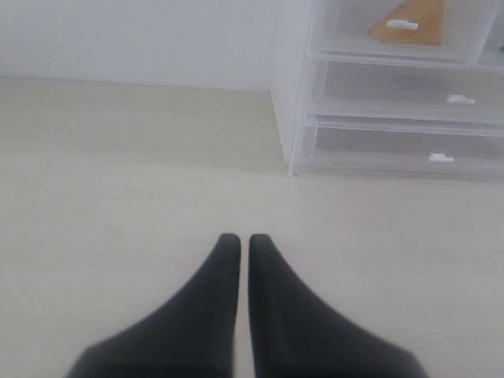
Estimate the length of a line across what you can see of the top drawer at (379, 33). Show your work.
Actual size ≈ 17.5 cm
Endpoints: (314, 33), (487, 33)
Size in the image = 487 - 314 = 173 px
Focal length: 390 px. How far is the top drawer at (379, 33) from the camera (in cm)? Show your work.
Depth = focal length · actual size / size in the image = 390 · 17.5 / 173 = 39.5 cm
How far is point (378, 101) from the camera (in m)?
0.440
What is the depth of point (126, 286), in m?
0.326
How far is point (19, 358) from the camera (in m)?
0.271
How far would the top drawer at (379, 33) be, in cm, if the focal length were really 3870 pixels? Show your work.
Depth = focal length · actual size / size in the image = 3870 · 17.5 / 173 = 391.5 cm
